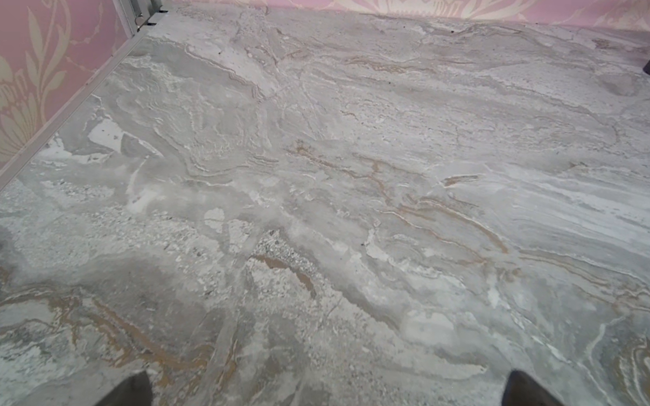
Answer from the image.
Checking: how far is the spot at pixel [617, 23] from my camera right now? Estimated at 35.3 cm.
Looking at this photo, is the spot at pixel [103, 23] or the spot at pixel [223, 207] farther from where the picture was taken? That's the spot at pixel [103, 23].
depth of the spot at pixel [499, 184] Close to 22.1 cm.
